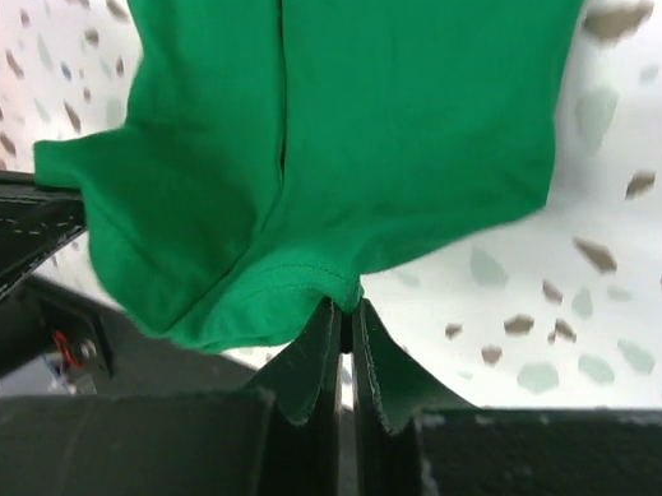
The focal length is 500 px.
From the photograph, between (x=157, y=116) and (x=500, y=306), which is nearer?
(x=500, y=306)

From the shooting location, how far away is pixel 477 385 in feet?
0.794

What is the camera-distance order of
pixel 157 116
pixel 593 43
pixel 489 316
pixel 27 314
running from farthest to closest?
pixel 27 314 → pixel 157 116 → pixel 489 316 → pixel 593 43

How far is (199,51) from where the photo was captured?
0.806 ft

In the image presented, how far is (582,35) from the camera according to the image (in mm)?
157

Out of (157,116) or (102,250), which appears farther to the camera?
(157,116)

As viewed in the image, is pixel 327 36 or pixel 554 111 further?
pixel 327 36

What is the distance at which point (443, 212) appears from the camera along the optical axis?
0.191 m

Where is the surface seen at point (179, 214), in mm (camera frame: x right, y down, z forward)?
(-68, -15, 228)

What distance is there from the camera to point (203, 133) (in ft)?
0.847

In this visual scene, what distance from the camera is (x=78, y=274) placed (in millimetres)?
436

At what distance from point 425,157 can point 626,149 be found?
2.79 inches

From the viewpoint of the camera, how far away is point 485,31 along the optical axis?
167mm

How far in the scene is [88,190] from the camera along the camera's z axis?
0.212 m

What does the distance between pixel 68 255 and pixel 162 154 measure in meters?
0.238

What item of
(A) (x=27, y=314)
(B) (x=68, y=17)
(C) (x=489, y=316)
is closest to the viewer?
(C) (x=489, y=316)

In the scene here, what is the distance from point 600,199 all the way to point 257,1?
16.1 centimetres

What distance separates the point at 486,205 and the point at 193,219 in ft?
0.421

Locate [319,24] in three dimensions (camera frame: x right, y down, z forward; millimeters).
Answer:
(-5, -91, 204)

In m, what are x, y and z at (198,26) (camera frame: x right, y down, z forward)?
(-0.063, -0.106, 0.240)

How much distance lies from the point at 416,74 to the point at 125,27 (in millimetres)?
176

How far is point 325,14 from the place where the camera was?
0.201m
